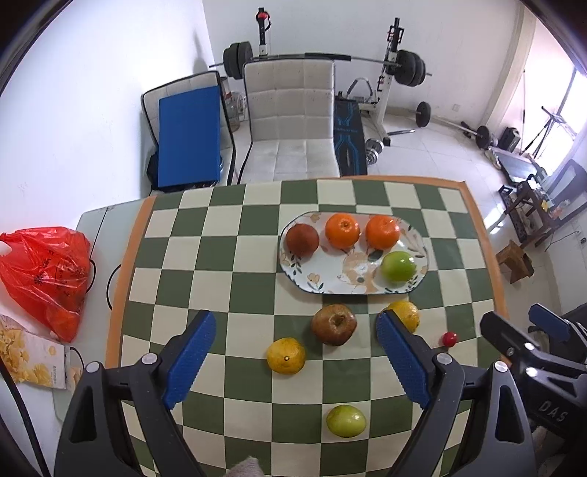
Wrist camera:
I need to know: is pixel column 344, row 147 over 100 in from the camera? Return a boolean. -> false
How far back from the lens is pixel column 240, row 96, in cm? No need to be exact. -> 166 cm from the camera.
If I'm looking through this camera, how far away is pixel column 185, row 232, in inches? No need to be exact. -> Roughly 18 in from the viewpoint.
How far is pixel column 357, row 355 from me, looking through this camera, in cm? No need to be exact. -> Somewhere near 33 cm.
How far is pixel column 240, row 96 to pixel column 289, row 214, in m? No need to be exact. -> roughly 1.84 m
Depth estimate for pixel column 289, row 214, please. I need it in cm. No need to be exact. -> It's 46 cm away.
